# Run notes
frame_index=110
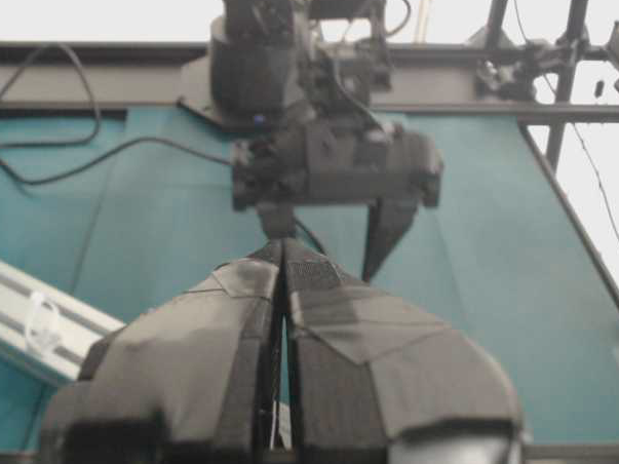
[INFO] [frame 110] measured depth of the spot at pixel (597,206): 680 mm
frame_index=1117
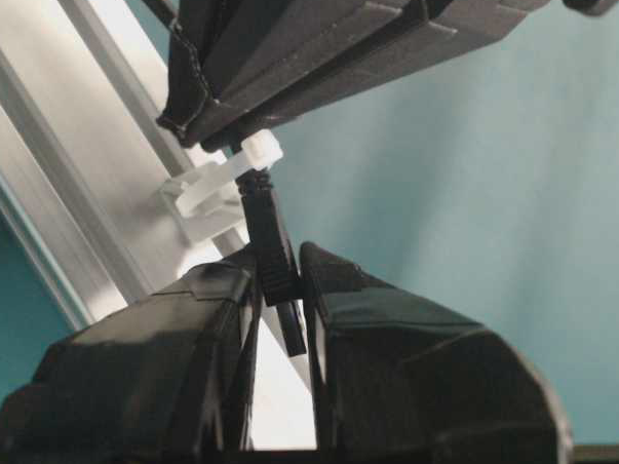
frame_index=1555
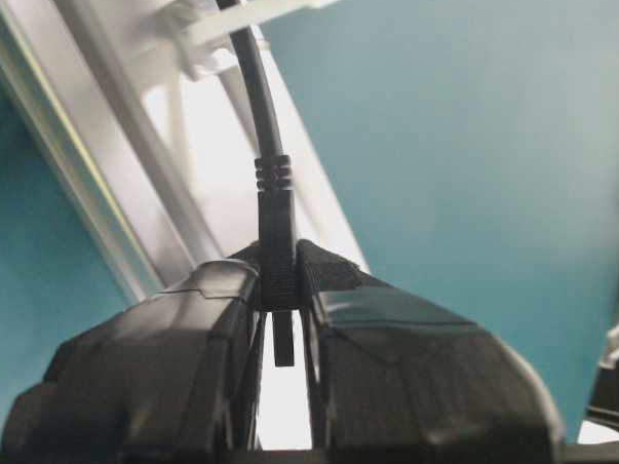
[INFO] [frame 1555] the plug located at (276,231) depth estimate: 155 mm
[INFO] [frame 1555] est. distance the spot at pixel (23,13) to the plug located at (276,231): 73 mm
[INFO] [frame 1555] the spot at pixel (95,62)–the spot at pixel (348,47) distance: 106 mm
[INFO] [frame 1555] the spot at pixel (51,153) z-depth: 161 mm
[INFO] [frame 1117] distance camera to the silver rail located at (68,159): 171 mm
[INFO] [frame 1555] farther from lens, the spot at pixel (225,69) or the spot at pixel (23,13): the spot at pixel (225,69)
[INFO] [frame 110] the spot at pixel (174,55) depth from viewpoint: 867 mm
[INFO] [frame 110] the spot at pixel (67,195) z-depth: 650 mm
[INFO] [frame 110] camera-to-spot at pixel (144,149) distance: 716 mm
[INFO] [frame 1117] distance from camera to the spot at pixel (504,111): 286 mm
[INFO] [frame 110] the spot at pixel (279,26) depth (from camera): 696 mm
